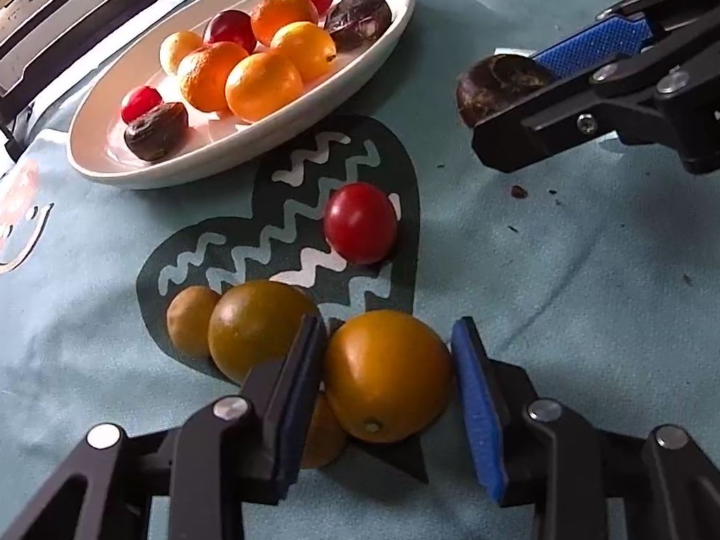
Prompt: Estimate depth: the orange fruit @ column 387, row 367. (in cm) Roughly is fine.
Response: 10 cm

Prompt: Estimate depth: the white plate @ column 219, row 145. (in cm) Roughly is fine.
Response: 17 cm

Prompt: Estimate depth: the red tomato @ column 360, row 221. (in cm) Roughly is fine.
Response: 15 cm

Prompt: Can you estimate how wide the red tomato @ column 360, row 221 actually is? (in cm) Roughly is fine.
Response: 3 cm

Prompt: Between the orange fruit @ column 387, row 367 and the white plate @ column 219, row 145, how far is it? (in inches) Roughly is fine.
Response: 5 in

